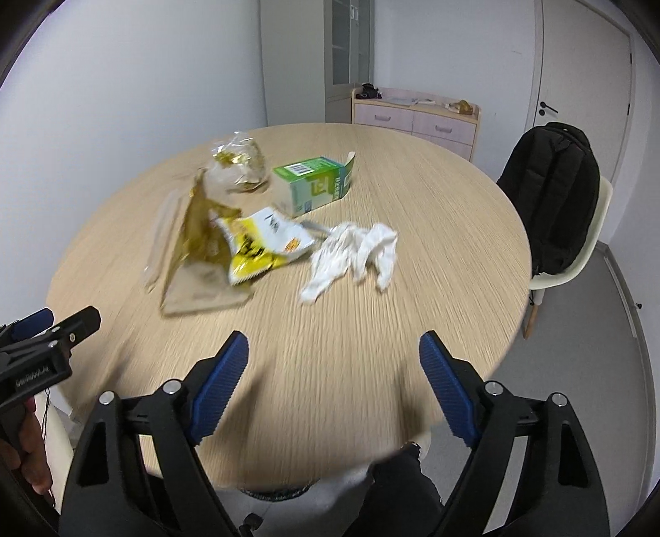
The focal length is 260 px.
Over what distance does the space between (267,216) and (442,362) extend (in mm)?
240

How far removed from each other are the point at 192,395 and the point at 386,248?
0.168m

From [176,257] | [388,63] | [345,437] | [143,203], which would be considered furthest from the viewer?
[388,63]

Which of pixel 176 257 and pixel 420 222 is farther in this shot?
pixel 420 222

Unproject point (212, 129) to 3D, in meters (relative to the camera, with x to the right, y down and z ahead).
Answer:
(-0.587, -0.689, 1.037)

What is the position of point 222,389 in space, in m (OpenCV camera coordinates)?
(-0.042, 0.047, 0.085)

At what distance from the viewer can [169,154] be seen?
88.6 centimetres

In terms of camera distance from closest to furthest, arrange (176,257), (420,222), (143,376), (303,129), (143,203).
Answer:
(143,376) < (176,257) < (420,222) < (143,203) < (303,129)

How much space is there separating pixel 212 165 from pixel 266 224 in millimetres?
136

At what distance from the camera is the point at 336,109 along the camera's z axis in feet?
4.054

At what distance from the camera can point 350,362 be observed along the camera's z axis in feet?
0.522

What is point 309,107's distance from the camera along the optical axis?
3.756 ft

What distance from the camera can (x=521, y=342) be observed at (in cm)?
90.6

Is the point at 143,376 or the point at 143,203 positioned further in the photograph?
the point at 143,203

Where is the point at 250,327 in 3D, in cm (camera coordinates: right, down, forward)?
(-6.0, 4.4, 18.1)

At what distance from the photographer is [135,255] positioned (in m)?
0.254

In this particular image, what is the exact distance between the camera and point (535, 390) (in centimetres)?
72.9

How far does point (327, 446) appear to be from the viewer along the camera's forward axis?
0.119m

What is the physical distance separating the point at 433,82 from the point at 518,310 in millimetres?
1958

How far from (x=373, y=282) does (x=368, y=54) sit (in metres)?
1.953

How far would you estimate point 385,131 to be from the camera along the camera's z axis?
60.8 centimetres

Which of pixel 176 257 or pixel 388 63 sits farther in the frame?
pixel 388 63

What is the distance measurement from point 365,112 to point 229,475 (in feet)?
5.633
